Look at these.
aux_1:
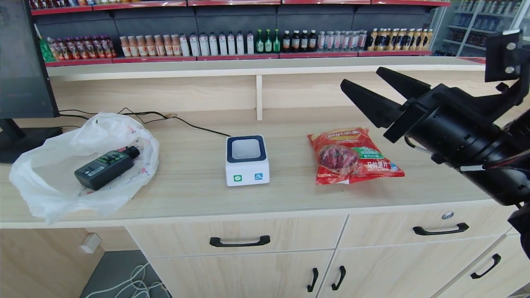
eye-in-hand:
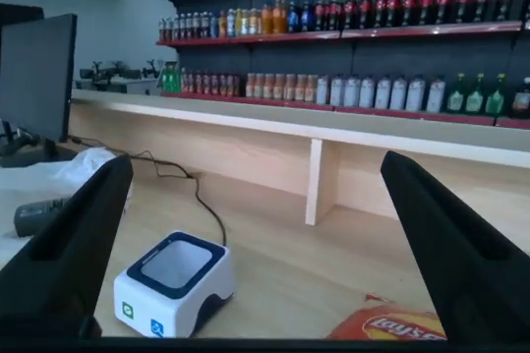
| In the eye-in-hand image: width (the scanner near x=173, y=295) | 139 mm |
